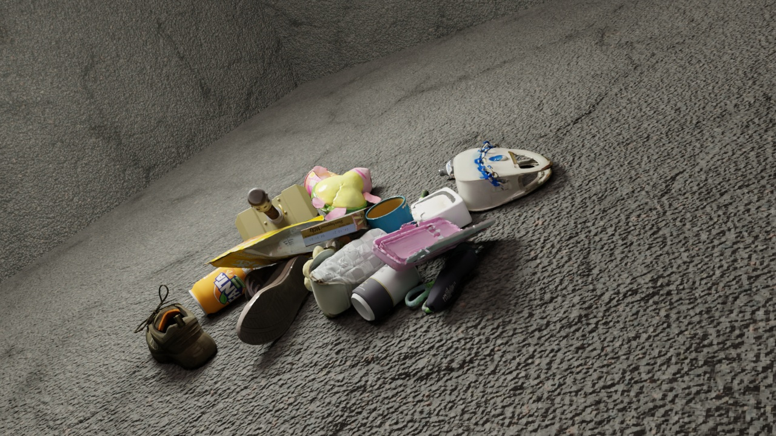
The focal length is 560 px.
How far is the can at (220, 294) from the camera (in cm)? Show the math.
Edges: (197, 303), (250, 268)
Actual span across the line of sight: about 14.1 cm
Span in the image = sqrt((250 - 197)^2 + (303 - 268)^2) = 64 px
Distance from the camera = focal length * actual span / span in the image = 560 * 14.1 / 64 = 123.4 cm
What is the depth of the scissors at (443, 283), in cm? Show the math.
Edges: (412, 307), (478, 246)
Actual span across the line of sight: about 15.4 cm
Span in the image = sqrt((478 - 412)^2 + (307 - 246)^2) = 90 px
Distance from the camera = focal length * actual span / span in the image = 560 * 15.4 / 90 = 95.8 cm
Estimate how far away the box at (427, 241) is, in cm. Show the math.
Edges: (392, 268), (492, 218)
Actual span across the line of sight: about 19.3 cm
Span in the image = sqrt((492 - 392)^2 + (268 - 218)^2) = 112 px
Distance from the camera = focal length * actual span / span in the image = 560 * 19.3 / 112 = 96.5 cm
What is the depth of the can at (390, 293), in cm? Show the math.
Edges: (358, 313), (416, 267)
Actual span across the line of sight: about 12.6 cm
Span in the image = sqrt((416 - 358)^2 + (313 - 267)^2) = 74 px
Distance from the camera = focal length * actual span / span in the image = 560 * 12.6 / 74 = 95.4 cm
